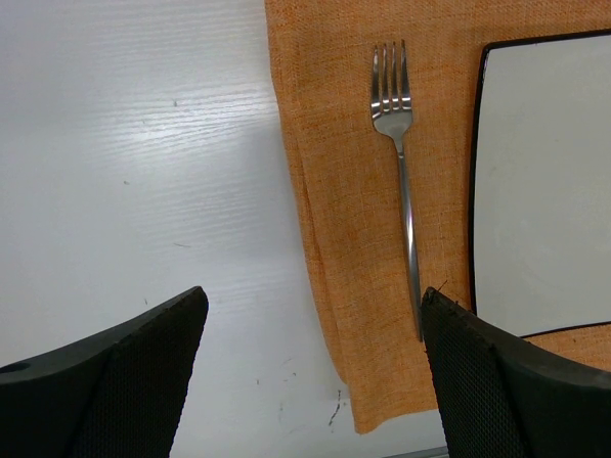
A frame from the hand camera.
is the silver fork more right than the gripper fingers
=> Yep.
The silver fork is how far from the camera?
=> About 0.259 m.
